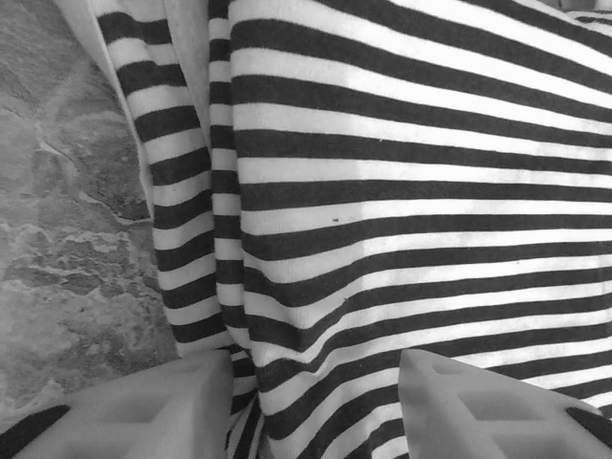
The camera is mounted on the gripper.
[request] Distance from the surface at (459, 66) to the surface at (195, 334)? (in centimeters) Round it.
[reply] 9 centimetres
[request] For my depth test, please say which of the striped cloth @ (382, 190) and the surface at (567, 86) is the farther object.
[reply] the surface at (567, 86)
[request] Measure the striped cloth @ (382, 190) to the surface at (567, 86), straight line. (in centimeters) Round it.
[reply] 7 centimetres
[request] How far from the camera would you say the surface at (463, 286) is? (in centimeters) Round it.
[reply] 11 centimetres
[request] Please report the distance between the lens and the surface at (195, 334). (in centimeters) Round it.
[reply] 9 centimetres
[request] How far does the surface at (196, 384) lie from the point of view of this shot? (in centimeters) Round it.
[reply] 7 centimetres
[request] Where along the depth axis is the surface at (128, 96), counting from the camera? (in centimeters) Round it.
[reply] 8 centimetres
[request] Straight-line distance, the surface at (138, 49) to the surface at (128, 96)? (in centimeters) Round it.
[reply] 1 centimetre
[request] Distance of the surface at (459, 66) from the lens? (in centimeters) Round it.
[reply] 9 centimetres
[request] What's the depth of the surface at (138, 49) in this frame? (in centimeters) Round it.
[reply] 7 centimetres
